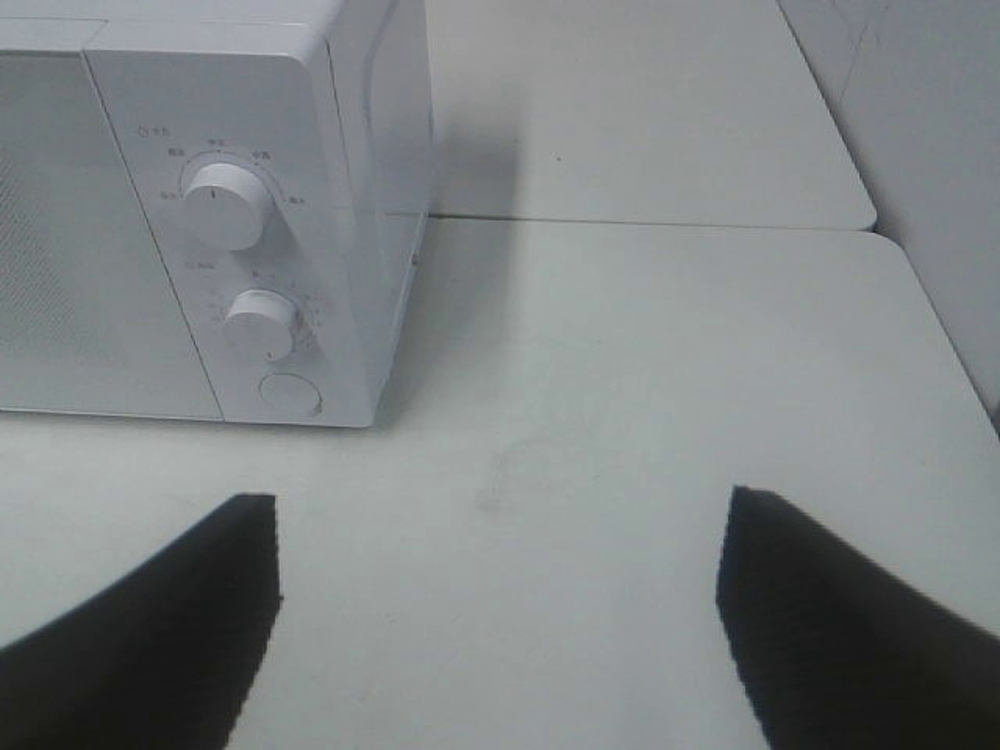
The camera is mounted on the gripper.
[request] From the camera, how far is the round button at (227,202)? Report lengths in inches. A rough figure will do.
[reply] 14 in
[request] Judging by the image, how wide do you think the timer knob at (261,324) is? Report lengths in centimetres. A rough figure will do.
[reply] 3 cm
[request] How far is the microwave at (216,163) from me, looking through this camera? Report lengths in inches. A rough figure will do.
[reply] 14 in
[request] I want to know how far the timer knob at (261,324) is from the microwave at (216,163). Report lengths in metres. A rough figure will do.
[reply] 0.09 m
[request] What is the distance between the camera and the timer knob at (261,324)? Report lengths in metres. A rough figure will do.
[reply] 0.41 m
